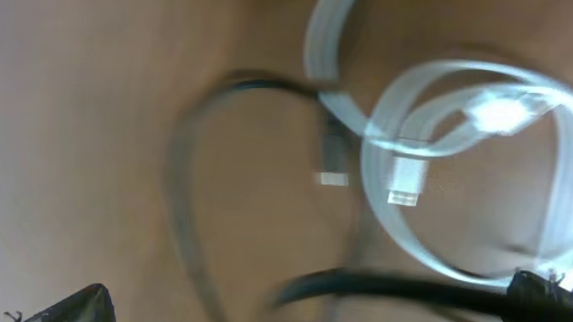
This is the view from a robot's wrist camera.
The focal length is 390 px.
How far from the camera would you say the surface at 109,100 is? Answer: 27 centimetres.
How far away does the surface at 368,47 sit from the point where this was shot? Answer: 18 centimetres.
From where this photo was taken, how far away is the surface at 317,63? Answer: 20 centimetres.
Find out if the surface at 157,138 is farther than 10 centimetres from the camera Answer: Yes.
